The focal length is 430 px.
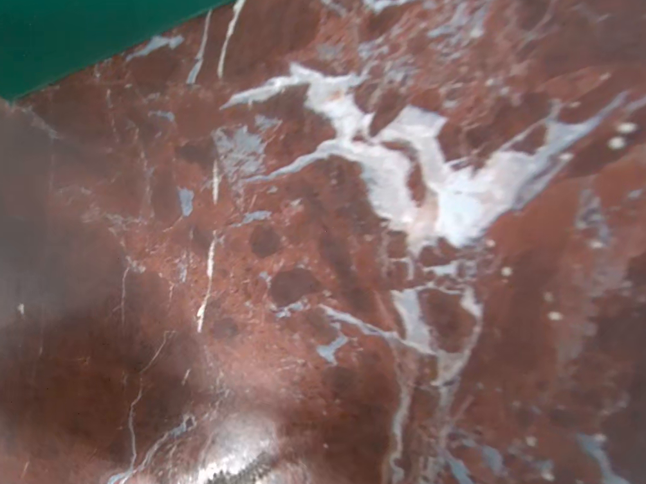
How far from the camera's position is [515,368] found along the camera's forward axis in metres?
0.126

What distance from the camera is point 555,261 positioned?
0.419 ft

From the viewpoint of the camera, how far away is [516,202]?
0.427ft

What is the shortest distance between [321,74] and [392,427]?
9.9 cm

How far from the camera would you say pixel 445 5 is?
13.7 cm

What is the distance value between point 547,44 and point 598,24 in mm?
11

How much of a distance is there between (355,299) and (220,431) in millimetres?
57

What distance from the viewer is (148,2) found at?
0.431 ft

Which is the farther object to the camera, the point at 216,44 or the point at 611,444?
the point at 216,44

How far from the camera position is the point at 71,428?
13.7 cm

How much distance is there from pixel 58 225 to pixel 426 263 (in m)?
0.126

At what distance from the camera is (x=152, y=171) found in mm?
142

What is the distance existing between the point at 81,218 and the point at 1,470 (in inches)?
3.82

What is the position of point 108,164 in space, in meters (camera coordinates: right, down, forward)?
(-0.077, -0.026, 0.145)

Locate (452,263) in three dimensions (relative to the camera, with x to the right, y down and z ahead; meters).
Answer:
(0.033, 0.006, 0.130)

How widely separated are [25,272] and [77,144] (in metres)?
0.050

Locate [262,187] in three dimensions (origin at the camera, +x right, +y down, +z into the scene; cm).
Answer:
(-2.0, -1.6, 13.8)

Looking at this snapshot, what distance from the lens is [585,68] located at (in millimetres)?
132

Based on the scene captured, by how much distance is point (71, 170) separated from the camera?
146 millimetres
